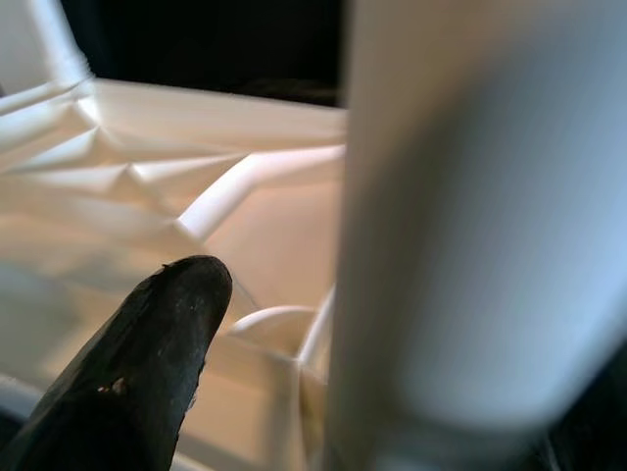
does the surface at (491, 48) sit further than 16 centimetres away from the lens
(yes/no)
no
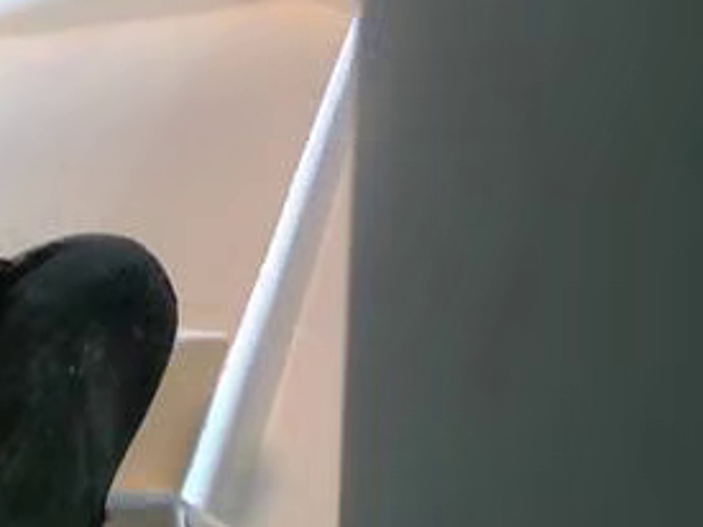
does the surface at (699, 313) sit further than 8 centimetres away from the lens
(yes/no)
no
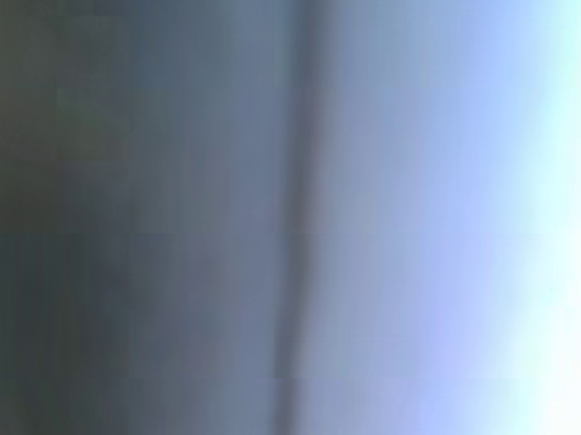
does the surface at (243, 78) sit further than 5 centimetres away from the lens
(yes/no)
no
